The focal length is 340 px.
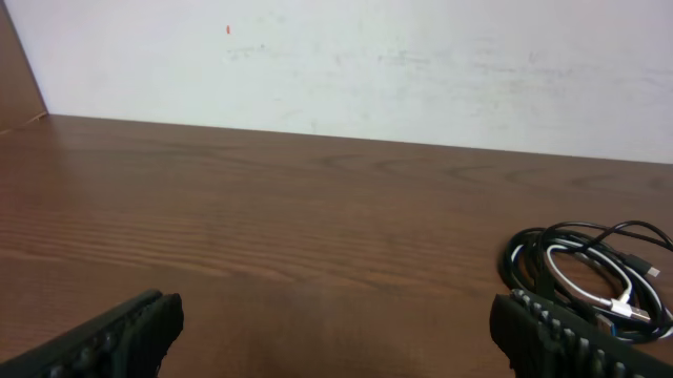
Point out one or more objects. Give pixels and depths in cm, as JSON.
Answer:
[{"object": "plain white wall", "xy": [421, 63], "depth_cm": 54.8}]

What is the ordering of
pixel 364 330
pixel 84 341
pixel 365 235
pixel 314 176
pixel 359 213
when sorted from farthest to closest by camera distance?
pixel 314 176 → pixel 359 213 → pixel 365 235 → pixel 364 330 → pixel 84 341

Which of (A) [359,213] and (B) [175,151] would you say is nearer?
(A) [359,213]

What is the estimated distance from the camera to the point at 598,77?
0.545 m

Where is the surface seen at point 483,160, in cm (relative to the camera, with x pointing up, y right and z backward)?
(5.0, 24.5, -57.9)

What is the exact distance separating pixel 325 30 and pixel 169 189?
0.329 m

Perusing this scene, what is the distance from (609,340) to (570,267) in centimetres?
35.8

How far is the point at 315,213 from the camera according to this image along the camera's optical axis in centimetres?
41.6

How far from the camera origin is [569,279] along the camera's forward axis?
1.027 feet

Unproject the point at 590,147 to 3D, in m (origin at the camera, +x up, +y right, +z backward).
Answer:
(0.075, 0.453, -0.609)

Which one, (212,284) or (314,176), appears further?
(314,176)

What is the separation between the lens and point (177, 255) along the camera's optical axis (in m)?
0.340

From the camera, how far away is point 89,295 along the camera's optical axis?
291 millimetres

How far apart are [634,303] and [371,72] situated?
44.4cm

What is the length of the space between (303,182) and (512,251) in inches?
10.66

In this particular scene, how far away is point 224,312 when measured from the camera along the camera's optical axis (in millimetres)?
287

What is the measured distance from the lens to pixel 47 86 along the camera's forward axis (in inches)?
23.54

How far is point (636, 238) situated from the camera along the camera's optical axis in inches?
16.30
